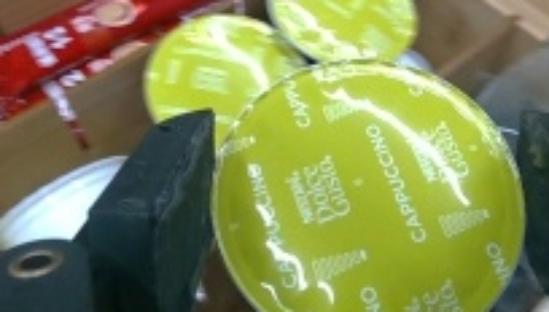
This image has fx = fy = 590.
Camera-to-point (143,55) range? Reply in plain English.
The depth is 7.6 inches.
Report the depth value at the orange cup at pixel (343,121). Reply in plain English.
I don't see any orange cup in this image.
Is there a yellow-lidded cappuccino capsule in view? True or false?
True.
